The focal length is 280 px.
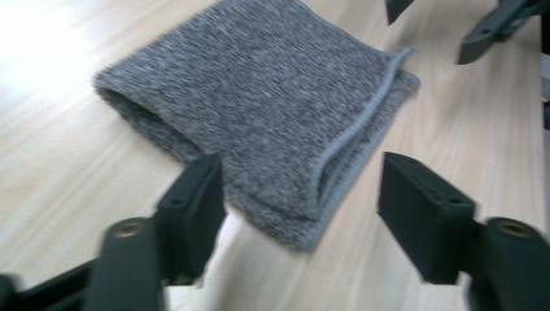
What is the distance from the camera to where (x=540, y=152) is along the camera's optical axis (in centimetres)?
18.3

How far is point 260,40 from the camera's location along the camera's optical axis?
0.589 ft

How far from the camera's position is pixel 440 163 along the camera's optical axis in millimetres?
170

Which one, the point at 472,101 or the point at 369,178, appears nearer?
the point at 369,178

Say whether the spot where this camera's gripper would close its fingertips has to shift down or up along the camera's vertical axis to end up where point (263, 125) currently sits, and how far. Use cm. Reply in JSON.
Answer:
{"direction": "up", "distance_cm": 2.4}

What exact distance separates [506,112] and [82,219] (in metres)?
0.272

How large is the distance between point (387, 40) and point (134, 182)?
21.5 cm

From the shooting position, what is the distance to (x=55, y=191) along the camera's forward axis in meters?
0.135

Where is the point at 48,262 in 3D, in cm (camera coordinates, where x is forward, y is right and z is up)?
(11.9, -9.7, -4.6)

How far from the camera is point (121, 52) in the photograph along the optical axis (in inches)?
7.47

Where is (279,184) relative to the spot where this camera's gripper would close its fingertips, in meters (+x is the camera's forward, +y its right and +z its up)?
(0.024, -0.007, -0.007)

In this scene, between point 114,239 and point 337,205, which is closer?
point 114,239

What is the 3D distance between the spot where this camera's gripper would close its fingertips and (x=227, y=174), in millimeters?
42

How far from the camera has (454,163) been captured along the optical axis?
0.171 meters

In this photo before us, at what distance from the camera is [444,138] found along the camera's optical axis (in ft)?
0.595

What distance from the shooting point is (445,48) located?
0.234m

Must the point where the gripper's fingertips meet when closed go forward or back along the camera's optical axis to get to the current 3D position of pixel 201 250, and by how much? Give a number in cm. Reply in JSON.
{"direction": "back", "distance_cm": 3.9}

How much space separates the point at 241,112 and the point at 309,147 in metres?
0.041

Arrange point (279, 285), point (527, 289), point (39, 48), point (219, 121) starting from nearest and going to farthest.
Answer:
point (527, 289) → point (279, 285) → point (219, 121) → point (39, 48)

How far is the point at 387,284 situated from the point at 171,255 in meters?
0.104

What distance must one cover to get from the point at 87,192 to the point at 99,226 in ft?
0.064

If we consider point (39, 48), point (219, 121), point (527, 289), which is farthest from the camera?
point (39, 48)

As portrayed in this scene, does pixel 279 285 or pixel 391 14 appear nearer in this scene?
pixel 279 285

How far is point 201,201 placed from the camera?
0.244ft

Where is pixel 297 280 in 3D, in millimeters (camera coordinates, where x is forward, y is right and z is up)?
(127, 10, -56)

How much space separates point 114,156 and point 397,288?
156mm

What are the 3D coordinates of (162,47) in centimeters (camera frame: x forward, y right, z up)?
(15.4, -6.2, 6.0)
